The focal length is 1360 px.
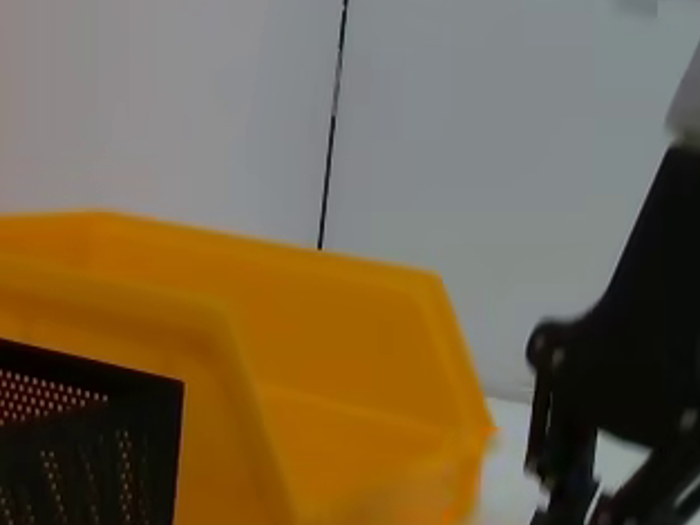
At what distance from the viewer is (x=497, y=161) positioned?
85.3cm

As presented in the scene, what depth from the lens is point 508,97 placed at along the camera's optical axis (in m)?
0.847

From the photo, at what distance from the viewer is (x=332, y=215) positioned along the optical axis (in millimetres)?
908

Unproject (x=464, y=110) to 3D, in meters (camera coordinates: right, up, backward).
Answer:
(0.072, 0.097, -0.861)

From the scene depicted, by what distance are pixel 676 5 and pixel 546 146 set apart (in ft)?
0.377

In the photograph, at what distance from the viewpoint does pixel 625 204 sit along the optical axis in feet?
2.688

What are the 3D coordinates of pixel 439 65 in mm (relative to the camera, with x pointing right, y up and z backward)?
(57, 126, -866)

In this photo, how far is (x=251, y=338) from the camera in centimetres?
56.9

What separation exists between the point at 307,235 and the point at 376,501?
460mm

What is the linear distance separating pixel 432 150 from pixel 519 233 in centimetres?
7.9

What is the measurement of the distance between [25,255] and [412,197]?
350mm

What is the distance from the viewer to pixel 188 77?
30.15 inches

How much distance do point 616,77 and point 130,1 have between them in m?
0.293

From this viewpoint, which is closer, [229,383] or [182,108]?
[229,383]

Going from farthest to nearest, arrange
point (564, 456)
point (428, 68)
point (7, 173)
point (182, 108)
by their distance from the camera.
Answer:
point (428, 68)
point (182, 108)
point (7, 173)
point (564, 456)

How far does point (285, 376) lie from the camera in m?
0.561

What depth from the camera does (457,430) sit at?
52.2cm

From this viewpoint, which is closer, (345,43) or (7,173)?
(7,173)

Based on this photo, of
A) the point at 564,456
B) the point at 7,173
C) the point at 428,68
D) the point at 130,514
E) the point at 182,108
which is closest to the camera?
the point at 130,514

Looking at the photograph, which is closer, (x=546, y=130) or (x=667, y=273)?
(x=667, y=273)

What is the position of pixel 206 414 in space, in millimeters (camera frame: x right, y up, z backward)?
(-45, -48, -430)

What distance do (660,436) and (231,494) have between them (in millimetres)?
134

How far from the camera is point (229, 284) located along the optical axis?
0.574 m
